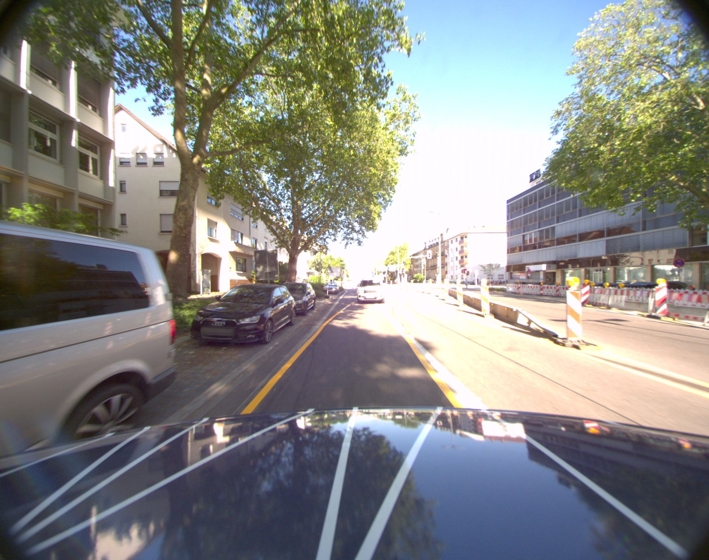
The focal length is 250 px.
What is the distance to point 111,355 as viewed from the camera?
2.11m

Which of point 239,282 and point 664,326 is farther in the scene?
point 239,282

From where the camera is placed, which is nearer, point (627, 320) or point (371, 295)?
point (627, 320)

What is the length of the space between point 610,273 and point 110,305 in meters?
42.7

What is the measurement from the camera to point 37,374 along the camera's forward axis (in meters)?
1.59

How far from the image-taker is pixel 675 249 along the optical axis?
23.3 m

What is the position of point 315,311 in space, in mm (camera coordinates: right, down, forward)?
(-2192, 1564, 13607)

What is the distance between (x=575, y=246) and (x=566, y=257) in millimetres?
1935

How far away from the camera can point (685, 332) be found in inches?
284

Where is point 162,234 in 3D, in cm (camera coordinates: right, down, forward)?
(-1706, -426, 2197)

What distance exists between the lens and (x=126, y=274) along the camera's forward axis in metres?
2.38

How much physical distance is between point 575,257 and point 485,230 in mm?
36241

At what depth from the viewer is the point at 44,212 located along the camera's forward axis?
24.0 feet

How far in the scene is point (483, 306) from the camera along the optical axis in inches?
383

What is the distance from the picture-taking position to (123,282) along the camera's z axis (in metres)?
2.31

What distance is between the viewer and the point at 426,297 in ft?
71.1

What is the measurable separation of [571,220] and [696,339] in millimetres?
35939

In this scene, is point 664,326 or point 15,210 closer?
point 664,326

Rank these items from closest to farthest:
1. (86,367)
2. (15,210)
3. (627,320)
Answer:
(86,367), (627,320), (15,210)

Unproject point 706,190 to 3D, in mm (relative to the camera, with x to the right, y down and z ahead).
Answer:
(24808, -6484, 17615)

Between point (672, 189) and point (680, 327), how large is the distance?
20.4 m

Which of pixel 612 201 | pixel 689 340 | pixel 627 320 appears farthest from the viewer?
pixel 612 201

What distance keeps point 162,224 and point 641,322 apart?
3118 centimetres
